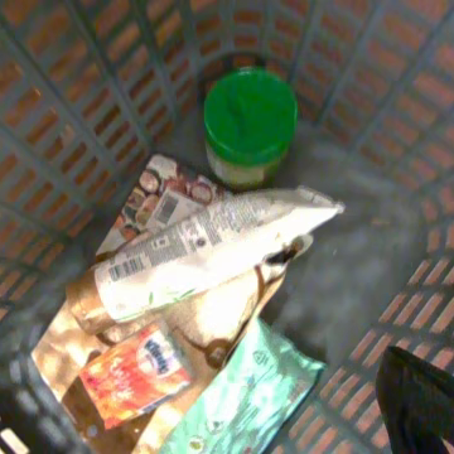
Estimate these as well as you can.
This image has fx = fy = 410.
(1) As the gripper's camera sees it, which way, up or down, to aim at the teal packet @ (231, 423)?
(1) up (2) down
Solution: (2)
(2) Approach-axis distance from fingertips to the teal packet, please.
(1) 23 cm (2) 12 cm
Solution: (2)
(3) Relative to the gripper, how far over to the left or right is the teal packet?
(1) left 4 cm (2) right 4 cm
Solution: (2)
